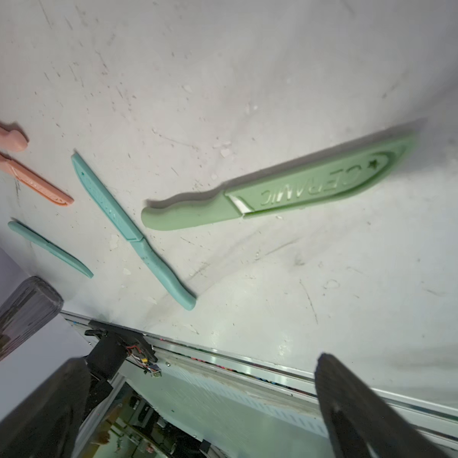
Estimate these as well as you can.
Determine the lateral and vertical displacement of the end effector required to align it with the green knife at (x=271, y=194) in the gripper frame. Move the gripper 1.5 inches to the right and 1.6 inches up.
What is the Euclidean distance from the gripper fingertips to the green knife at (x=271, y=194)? Looks like 3.5 inches.
